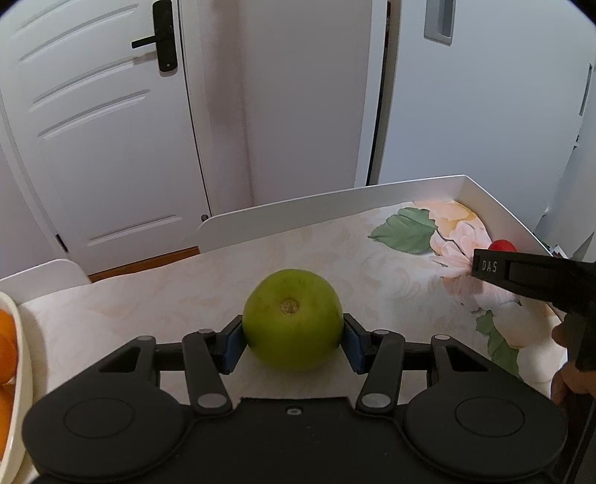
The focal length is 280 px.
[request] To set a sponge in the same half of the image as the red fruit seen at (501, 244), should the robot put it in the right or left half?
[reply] right
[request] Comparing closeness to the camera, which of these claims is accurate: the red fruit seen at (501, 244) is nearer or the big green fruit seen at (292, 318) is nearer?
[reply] the big green fruit is nearer
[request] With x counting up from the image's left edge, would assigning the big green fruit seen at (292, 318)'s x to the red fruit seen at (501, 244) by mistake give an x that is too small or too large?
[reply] too small
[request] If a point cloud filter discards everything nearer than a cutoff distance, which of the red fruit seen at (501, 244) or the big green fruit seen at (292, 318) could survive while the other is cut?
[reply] the red fruit
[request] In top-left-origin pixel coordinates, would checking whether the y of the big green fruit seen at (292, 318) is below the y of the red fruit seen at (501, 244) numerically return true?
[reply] no
